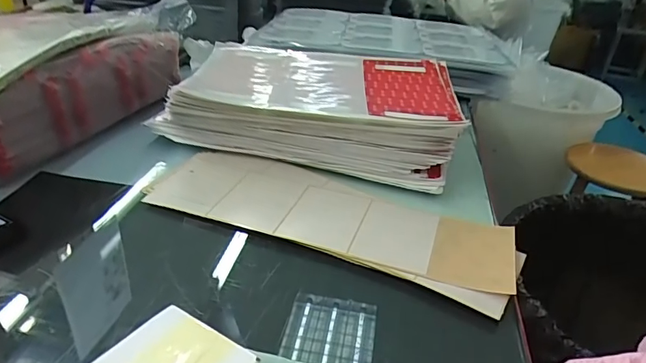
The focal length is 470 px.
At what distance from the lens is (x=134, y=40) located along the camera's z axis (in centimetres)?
60.1

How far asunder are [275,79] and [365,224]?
0.765 ft

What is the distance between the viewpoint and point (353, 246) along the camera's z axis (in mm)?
401

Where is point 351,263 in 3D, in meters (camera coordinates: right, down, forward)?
(0.024, 0.068, 0.391)

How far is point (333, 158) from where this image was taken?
0.503m

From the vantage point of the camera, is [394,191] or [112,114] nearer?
[394,191]

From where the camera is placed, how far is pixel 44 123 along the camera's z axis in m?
0.493

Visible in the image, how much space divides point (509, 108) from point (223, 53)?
2.919 ft

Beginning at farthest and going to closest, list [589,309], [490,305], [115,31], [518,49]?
[518,49]
[589,309]
[115,31]
[490,305]

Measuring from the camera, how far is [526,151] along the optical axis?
147.5 cm

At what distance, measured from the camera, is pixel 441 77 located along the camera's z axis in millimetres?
614

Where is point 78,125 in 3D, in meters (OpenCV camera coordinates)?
(-0.278, -0.063, 0.531)

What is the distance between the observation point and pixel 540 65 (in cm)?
168.8

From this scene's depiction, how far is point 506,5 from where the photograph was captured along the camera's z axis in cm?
249.1

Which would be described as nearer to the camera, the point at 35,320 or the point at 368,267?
the point at 368,267

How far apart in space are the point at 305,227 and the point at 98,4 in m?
0.722

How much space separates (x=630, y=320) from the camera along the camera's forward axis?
95.0cm

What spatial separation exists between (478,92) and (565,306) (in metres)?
0.518

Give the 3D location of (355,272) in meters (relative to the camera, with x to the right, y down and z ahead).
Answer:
(0.027, 0.075, 0.385)

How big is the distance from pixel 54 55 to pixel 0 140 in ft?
0.340

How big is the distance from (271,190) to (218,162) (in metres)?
0.080

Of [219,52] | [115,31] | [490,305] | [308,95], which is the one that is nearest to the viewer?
[490,305]

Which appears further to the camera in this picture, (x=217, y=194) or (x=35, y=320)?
(x=35, y=320)
